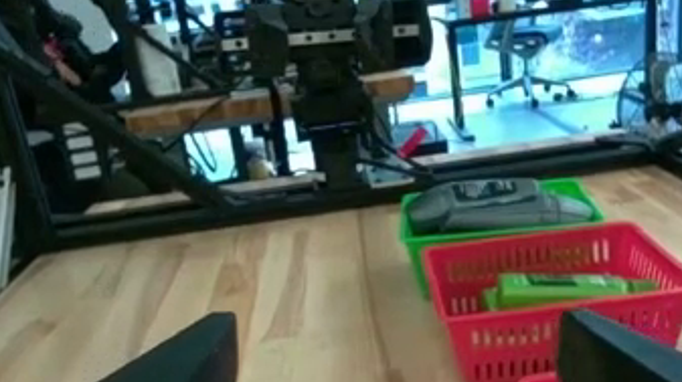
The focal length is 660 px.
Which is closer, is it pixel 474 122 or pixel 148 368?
pixel 148 368

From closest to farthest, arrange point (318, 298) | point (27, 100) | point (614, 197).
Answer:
point (318, 298), point (614, 197), point (27, 100)

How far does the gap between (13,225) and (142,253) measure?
0.163 meters

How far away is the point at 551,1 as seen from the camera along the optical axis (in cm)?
340.4

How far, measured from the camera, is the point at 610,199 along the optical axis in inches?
26.70

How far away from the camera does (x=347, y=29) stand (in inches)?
22.95

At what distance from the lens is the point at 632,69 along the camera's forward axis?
3265mm

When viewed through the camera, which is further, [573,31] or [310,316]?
[573,31]

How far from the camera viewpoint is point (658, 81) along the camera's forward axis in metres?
2.745

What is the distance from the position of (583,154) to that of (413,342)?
1.404 ft

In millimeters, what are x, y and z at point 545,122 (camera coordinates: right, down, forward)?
(995, -332, 3222)

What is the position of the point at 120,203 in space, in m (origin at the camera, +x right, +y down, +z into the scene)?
(-0.285, 0.016, 0.858)

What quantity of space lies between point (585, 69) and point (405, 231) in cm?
327.2

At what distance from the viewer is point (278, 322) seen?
1.713 ft

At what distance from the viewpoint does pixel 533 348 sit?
38.6 centimetres

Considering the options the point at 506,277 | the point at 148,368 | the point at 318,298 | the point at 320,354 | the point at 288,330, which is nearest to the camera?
the point at 148,368

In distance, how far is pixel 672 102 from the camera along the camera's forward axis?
267.5 cm

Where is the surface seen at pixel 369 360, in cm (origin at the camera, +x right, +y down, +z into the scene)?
(2.0, 11.7, 44.6)

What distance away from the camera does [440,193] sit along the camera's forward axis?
0.556 metres

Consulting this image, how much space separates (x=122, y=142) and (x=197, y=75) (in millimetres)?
1237

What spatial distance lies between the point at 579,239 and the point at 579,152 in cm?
35.4

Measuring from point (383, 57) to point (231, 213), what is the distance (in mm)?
295

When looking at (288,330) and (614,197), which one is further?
(614,197)
